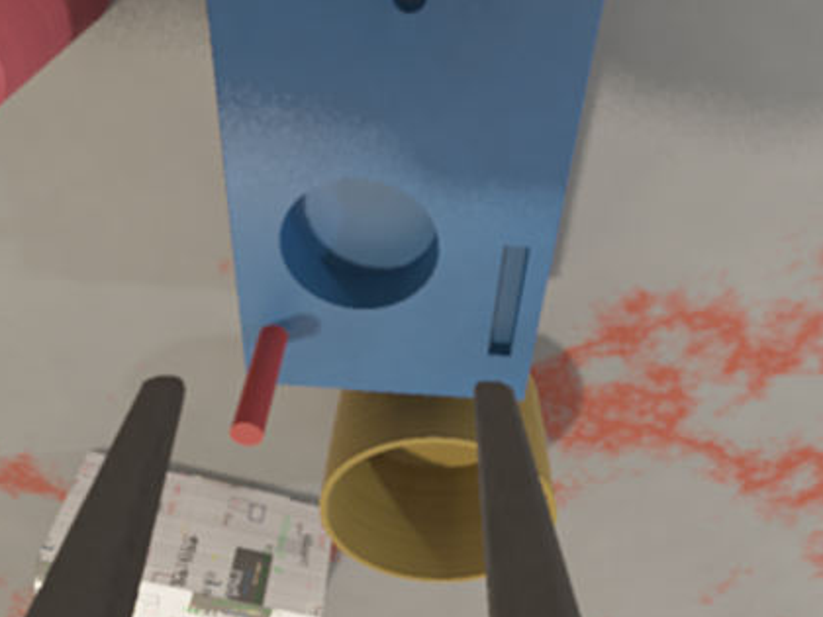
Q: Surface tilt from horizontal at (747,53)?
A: Roughly 0°.
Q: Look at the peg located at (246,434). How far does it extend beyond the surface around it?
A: Roughly 4 cm.
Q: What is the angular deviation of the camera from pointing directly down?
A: Roughly 40°.
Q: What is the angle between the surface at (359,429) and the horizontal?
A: Roughly 89°.
